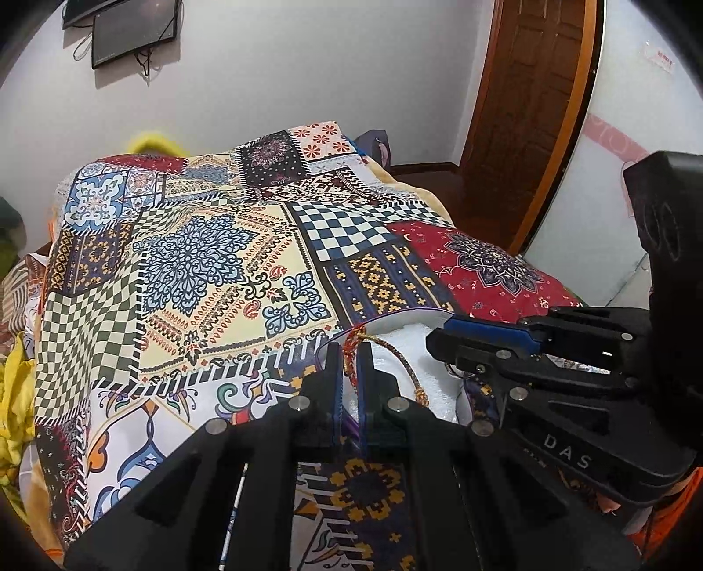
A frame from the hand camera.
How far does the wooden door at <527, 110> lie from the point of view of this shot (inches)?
~46.2 in
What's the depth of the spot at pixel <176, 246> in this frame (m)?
~0.234 m
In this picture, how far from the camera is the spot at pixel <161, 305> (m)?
~0.196 m
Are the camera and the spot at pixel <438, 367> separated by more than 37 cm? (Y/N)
N
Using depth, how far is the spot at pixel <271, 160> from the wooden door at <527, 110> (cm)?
~164.9 cm
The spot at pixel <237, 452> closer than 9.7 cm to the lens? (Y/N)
Y
